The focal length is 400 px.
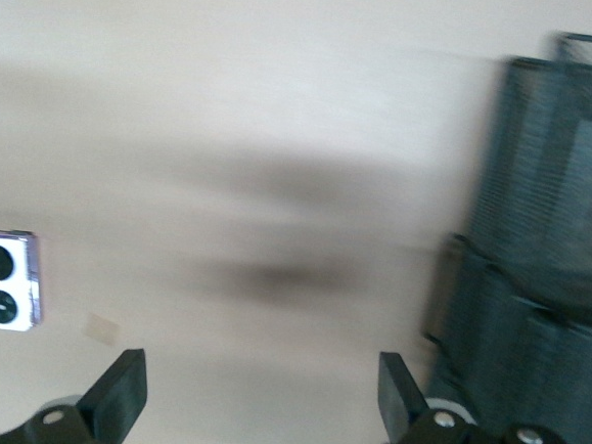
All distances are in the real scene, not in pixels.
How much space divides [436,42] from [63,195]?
12.63 inches

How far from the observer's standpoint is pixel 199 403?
363mm

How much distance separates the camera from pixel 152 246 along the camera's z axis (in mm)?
334

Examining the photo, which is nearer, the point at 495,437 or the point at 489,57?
the point at 495,437

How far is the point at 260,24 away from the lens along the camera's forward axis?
29.2 centimetres

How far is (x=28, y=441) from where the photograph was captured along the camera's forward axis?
0.321 feet

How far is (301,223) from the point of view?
0.321m

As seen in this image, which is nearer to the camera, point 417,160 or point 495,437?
point 495,437

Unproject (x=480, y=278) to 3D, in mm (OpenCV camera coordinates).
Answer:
(123, 38, 266)

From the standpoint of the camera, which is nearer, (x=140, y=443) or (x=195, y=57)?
(x=195, y=57)

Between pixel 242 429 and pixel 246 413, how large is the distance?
0.017 meters

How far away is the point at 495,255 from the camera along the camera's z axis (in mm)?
247

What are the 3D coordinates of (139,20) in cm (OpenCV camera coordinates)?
(-12.0, -15.4, 29.7)

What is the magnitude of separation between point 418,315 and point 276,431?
169mm

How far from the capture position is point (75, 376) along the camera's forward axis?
14.44 inches

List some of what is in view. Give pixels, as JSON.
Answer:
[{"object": "black wire mesh tray", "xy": [545, 277]}]

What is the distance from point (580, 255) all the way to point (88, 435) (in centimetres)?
20.9

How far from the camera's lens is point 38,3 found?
0.979 feet
